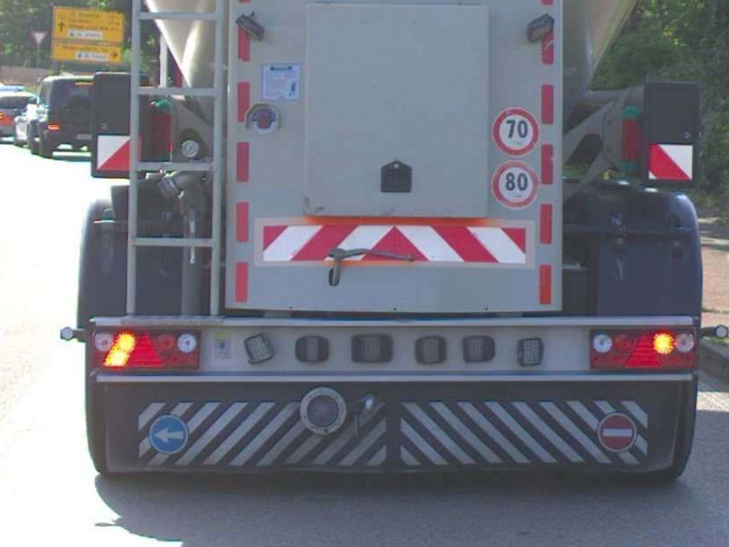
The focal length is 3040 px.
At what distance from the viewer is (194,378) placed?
12032mm

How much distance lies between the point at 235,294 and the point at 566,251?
4.36ft

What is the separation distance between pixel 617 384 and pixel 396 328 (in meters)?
2.24

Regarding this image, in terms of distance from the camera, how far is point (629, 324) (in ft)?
40.0

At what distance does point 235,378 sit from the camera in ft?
39.5

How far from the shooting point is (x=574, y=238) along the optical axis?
39.7 ft

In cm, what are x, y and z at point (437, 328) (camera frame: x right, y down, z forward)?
(34, 25, 1404)

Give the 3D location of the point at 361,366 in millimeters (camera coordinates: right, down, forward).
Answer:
(-8, 362, 12024)

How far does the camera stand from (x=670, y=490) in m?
12.4

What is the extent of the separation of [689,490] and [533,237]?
1.34 meters

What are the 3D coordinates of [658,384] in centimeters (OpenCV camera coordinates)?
(116, 44, 1200)

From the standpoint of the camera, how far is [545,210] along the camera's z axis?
12.1 m

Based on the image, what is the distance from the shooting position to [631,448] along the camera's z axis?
39.6ft

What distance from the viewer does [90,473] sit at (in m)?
13.1

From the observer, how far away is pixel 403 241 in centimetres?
1199
